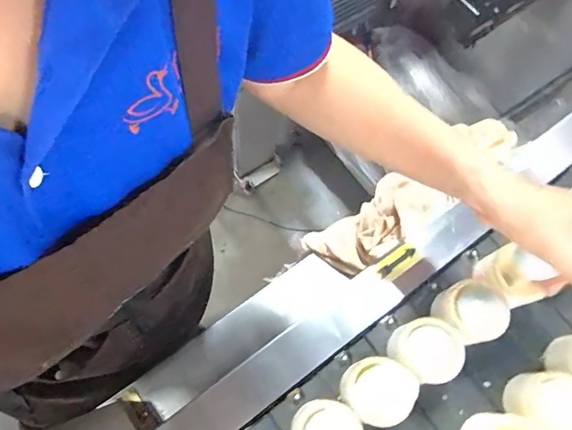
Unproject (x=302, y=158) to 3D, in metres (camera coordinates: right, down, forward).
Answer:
(0.058, -0.200, 1.640)

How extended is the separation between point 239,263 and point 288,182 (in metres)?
0.343

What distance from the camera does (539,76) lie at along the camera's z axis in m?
1.400

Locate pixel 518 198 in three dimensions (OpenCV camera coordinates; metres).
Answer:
(0.194, -0.013, 0.384)

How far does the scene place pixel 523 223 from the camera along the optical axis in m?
0.377

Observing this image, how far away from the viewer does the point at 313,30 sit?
13.68 inches

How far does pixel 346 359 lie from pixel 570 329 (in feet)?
0.825

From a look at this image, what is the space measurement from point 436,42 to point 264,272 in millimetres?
1023

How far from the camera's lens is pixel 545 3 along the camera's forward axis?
1.335 m

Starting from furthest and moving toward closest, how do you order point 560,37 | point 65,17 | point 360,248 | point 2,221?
point 560,37
point 360,248
point 2,221
point 65,17

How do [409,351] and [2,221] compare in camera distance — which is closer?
[2,221]

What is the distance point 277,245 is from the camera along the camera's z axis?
1.559m

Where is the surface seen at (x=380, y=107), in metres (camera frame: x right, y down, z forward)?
(0.083, -0.095, 0.410)

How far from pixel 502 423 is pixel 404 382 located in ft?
0.411

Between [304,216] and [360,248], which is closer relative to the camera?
[360,248]

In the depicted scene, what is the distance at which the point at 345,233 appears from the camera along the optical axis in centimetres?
79.2

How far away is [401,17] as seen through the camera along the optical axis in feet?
5.648

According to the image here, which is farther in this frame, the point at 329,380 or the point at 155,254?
the point at 329,380

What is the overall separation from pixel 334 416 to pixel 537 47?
54.52 inches

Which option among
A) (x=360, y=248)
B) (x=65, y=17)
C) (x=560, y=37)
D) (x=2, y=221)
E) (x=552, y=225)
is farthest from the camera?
(x=560, y=37)

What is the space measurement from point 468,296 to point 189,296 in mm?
354

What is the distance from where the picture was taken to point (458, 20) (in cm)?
123.4

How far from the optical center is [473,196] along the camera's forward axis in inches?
15.82
